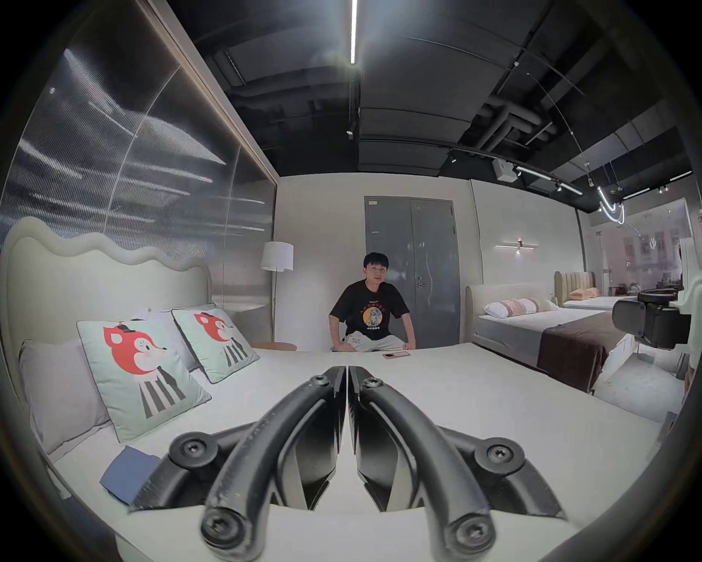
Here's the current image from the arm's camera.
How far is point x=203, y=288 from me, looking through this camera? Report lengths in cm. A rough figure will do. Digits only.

129

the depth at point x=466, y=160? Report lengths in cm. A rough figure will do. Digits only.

304

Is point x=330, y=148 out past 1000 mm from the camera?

yes

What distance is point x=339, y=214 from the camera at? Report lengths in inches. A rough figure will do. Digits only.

116

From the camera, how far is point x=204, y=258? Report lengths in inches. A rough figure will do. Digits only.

56

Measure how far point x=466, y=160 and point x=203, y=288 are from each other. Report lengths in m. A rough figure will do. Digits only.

4.31

